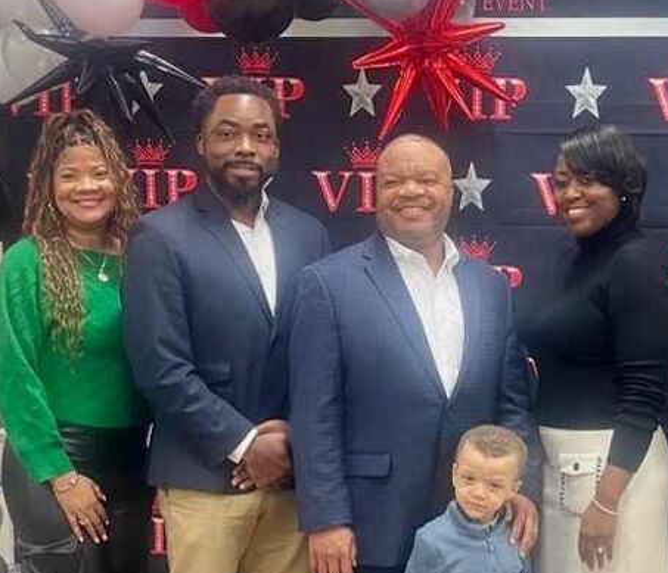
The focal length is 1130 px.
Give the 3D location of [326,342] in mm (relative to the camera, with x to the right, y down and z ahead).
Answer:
(-13, 112, 2258)

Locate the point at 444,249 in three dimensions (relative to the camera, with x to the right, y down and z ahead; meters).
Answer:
(0.23, -0.08, 2.37)

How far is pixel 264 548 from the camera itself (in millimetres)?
2506

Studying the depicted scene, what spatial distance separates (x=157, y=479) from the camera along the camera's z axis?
241 cm

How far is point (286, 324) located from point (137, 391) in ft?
1.17

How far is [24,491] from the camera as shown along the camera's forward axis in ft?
7.85

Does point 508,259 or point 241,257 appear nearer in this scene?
point 241,257

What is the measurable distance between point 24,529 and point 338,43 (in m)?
1.44

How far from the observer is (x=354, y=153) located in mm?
3000

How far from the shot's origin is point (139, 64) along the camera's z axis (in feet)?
9.53

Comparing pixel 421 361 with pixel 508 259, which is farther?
pixel 508 259

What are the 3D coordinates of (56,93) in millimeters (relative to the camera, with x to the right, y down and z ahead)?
(-726, -506, 3138)

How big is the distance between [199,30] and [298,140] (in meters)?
0.37

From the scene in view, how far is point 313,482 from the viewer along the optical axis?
2246 mm

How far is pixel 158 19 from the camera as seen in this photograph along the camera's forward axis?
3071 millimetres

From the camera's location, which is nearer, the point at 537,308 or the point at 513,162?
the point at 537,308

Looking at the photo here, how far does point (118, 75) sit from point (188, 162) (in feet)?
1.04

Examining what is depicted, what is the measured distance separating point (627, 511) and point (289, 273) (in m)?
0.86

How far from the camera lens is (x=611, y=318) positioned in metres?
2.23

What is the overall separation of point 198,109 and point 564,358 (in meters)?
0.93

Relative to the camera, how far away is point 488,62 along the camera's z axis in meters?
2.91
